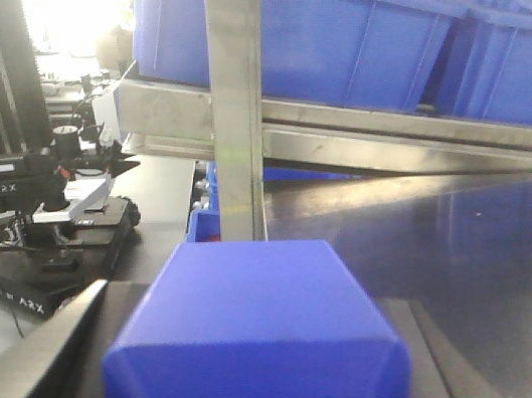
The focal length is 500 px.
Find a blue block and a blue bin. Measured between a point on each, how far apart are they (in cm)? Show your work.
Blue block: at (254, 356), depth ≈ 6.9 cm
Blue bin: at (340, 52), depth ≈ 70.6 cm
Offset across the image ≈ 28.7 cm
Depth offset = 70.6 − 6.9 = 63.7 cm
Distance = √(offset across the image² + depth offset²) = √(28.7² + 63.7²) = 69.9 cm
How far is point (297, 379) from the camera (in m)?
0.07
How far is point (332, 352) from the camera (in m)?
0.07
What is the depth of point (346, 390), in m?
0.06
